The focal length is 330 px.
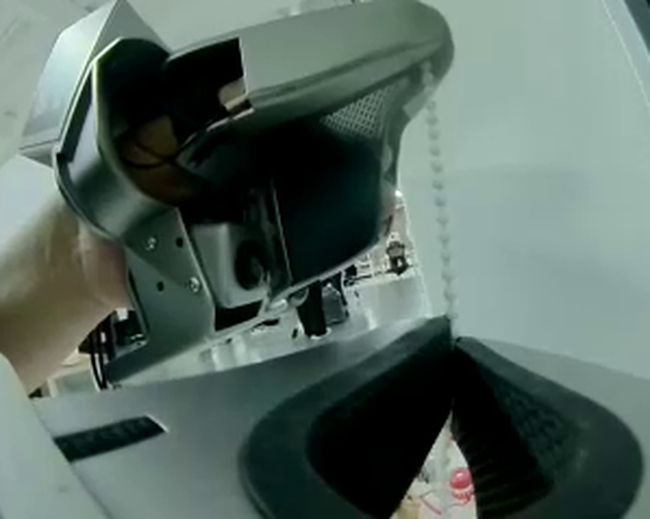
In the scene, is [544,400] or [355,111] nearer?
[544,400]

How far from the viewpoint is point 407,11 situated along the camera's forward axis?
0.287 ft

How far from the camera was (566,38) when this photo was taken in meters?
0.172

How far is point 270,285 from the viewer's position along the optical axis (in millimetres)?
144

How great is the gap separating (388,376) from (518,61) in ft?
0.822

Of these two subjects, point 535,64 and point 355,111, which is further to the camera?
point 535,64

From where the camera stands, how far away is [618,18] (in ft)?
0.477

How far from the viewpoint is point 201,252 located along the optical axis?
0.122 metres

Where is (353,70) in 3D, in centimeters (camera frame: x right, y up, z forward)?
(0.6, 5.8, 9.3)

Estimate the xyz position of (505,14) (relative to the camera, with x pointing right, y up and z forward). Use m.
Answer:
(0.138, 0.204, 0.192)

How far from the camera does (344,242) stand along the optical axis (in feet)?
0.478

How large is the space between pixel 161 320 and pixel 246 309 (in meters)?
0.031

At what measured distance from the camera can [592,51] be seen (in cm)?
16.3

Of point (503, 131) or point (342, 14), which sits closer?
point (342, 14)

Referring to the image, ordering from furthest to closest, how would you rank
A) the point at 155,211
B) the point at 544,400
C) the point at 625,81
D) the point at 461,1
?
the point at 461,1
the point at 625,81
the point at 155,211
the point at 544,400

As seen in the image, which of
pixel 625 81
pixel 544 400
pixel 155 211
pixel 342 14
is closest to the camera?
pixel 544 400

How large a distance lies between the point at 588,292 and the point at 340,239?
0.565 feet

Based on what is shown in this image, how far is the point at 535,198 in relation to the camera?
0.192 metres

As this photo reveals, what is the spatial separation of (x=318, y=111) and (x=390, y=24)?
39 mm

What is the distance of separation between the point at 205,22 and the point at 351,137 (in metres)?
2.137

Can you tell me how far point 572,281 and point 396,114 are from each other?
0.557 ft

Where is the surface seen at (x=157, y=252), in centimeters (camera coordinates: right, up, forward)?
(-5.9, 0.0, 12.1)

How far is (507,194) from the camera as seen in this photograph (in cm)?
20.2
